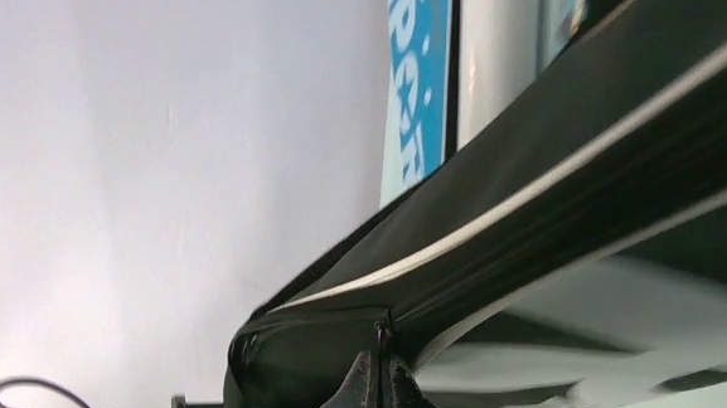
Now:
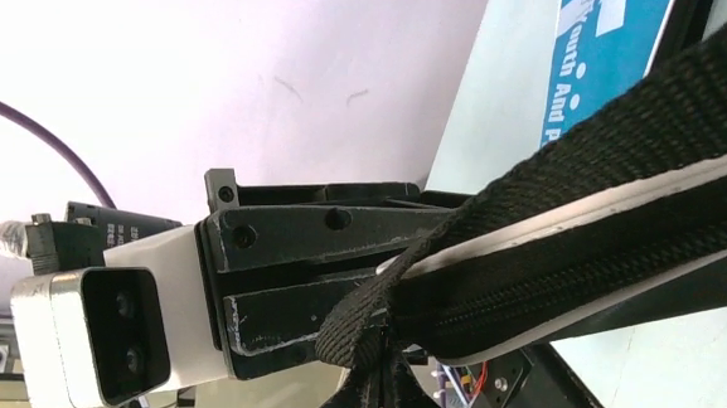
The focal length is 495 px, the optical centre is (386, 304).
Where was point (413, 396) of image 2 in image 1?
on the gripper
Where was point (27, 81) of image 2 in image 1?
[70, 326]
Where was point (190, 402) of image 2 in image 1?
out of view
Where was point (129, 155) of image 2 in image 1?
[144, 357]
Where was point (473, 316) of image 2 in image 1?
moved
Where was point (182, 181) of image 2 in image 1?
[185, 366]
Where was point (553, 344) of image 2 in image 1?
out of view
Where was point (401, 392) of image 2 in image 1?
on the gripper
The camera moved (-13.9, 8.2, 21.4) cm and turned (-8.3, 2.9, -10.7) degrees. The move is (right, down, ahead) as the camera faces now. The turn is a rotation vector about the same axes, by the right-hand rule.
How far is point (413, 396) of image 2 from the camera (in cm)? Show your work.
In image 1: it moves with the camera, so can't triangulate
Depth by eye ≈ 10.3 cm
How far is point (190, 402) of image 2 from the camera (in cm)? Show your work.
In image 1: out of view, so can't triangulate
Depth by eye ≈ 90.8 cm
